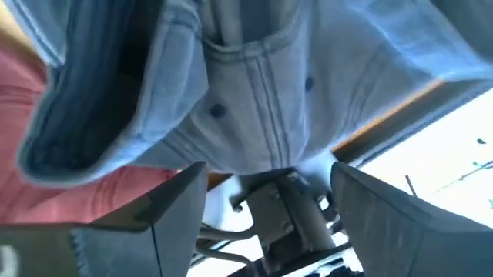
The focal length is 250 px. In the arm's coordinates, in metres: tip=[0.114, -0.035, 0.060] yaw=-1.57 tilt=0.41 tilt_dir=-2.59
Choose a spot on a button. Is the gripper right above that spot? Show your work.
Button: pixel (218, 110)
Where the gripper would land: (243, 109)
Gap right in the image ≈ -0.014 m
Gap up in the image ≈ 0.001 m
Image right, in the arm's axes = (cos(yaw), sin(yaw)) = (cos(-1.57), sin(-1.57)) = (0.001, -1.000)
Image up, in the arm's axes = (-sin(yaw), cos(yaw)) = (1.000, 0.001)
Move = gap right × image right + gap up × image up = -0.014 × (0.001, -1.000) + 0.001 × (1.000, 0.001) = (0.001, 0.014) m
New position = tip + move = (0.114, -0.035) + (0.001, 0.014) = (0.115, -0.021) m
Distance to move = √(0.001² + 0.014²) = 0.014 m
Lined up (within 0.02 m)? 0.014 < 0.02, so yes
